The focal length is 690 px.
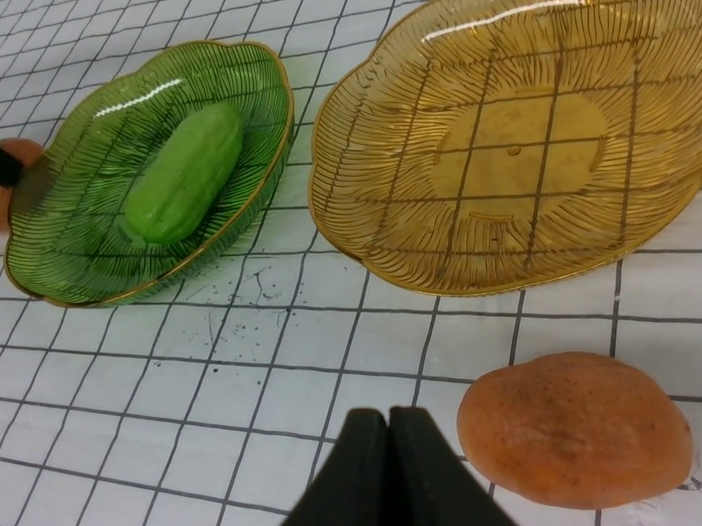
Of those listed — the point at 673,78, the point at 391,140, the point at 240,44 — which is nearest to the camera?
the point at 673,78

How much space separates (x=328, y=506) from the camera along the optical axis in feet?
0.273

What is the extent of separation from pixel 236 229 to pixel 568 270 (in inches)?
8.36

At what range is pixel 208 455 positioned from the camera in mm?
399

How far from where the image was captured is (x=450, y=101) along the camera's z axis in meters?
0.477

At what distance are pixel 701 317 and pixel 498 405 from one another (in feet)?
0.393

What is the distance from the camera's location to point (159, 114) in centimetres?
59.8

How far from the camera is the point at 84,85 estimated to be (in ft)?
2.311

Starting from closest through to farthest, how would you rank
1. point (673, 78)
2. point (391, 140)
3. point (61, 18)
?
1. point (673, 78)
2. point (391, 140)
3. point (61, 18)

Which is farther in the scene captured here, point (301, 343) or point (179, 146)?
point (179, 146)

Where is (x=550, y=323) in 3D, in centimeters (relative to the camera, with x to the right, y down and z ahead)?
(10.3, 3.2, 35.7)

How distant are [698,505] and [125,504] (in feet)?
0.990

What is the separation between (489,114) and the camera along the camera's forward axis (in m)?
0.456

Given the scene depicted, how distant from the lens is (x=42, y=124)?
0.693 meters

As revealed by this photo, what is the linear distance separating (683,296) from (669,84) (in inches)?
5.51

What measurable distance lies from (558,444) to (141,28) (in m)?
0.623

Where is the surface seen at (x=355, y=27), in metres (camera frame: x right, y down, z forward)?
(0.004, -0.193, 0.574)

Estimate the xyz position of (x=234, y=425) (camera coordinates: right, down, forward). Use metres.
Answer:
(-0.068, 0.094, 0.403)

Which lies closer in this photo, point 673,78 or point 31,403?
point 673,78

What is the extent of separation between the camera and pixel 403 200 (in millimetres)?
443

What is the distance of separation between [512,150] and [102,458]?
0.316 meters

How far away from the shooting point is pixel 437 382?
364 millimetres

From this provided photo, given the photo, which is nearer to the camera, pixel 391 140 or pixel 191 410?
pixel 191 410
